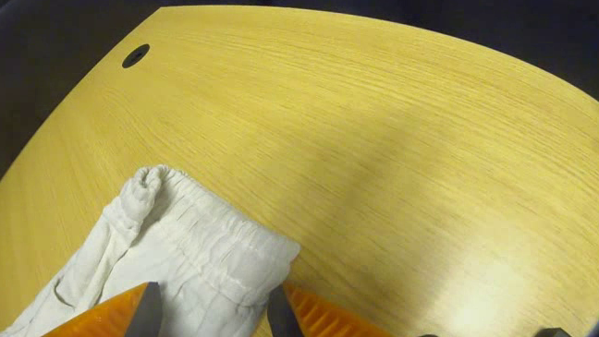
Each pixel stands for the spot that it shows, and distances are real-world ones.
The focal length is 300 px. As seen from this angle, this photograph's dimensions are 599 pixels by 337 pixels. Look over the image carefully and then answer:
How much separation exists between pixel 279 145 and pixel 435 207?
0.372 feet

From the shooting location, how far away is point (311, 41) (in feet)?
0.85

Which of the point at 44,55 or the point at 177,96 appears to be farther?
the point at 44,55

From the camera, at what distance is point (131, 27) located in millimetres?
465

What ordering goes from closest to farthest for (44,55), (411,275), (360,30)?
1. (411,275)
2. (360,30)
3. (44,55)

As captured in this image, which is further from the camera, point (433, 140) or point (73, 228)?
point (73, 228)

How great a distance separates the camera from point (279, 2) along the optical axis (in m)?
0.56

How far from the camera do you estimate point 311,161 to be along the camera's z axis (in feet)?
0.62

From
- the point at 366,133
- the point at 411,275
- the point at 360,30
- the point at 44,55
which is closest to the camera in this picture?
the point at 411,275

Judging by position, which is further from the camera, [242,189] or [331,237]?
[242,189]

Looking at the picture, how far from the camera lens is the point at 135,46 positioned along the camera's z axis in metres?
0.40

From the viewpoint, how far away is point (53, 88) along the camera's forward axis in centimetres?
38.3

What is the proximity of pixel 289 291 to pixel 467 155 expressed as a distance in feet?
0.44

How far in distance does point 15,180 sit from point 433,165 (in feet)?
1.83

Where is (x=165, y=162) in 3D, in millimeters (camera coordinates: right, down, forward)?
(-111, -5, 228)

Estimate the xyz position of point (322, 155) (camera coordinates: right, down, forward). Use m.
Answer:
(0.015, -0.009, 0.191)

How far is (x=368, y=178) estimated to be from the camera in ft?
0.57

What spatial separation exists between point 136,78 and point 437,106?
349 mm

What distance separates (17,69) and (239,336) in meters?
0.55

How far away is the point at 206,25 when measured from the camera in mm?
348

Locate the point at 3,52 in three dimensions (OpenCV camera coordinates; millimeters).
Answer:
(-461, -225, 259)

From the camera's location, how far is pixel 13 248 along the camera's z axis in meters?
0.23

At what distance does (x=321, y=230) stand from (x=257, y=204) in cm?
4.6
